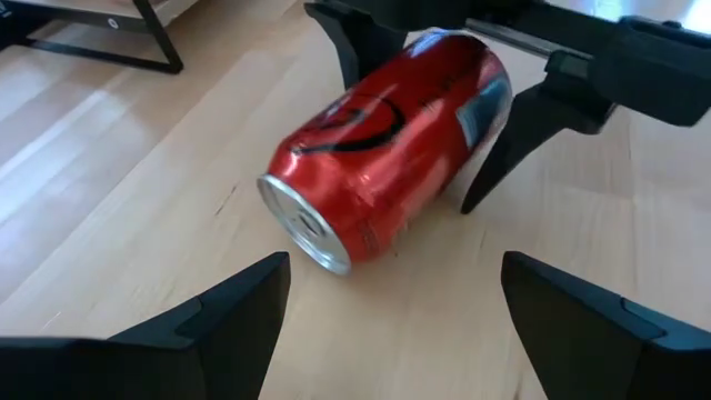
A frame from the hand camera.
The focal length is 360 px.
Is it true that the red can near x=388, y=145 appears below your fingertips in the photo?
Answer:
No.
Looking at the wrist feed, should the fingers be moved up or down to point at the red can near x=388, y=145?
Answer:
Up.
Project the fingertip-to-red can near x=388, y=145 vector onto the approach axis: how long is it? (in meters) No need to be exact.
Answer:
0.04 meters.
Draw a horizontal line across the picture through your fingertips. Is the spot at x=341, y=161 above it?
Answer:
Yes.
